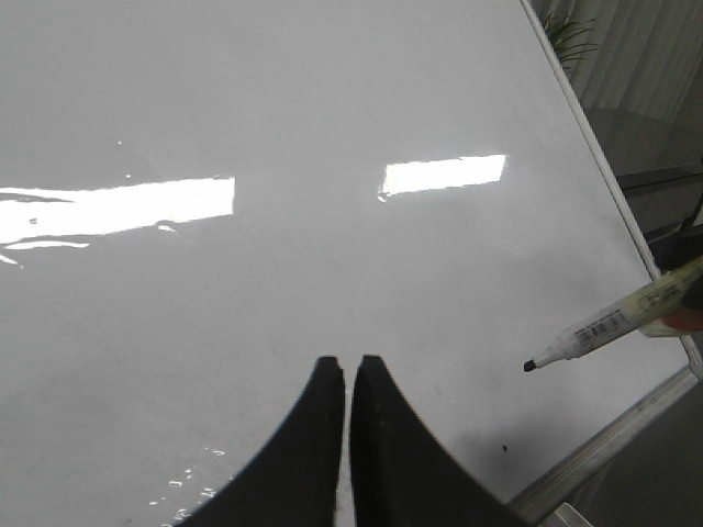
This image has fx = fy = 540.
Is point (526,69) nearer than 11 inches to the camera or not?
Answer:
no
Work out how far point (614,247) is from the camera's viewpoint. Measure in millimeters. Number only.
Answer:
533
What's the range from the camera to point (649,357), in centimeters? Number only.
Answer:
49.3
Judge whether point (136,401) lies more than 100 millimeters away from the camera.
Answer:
yes
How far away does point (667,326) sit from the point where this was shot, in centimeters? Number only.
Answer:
25.0
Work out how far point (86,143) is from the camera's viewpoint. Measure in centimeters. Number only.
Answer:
25.0
